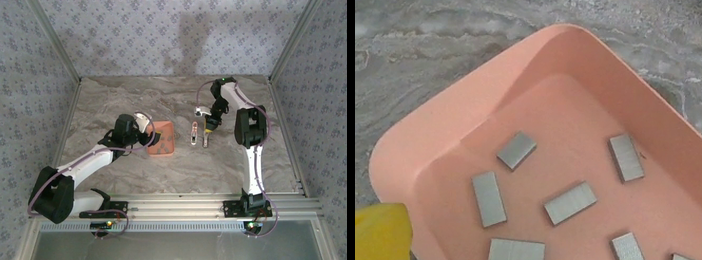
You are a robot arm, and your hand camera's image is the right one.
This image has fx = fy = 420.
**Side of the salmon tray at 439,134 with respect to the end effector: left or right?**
Easy: left.

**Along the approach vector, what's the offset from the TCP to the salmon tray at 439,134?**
Approximately 0.113 m.

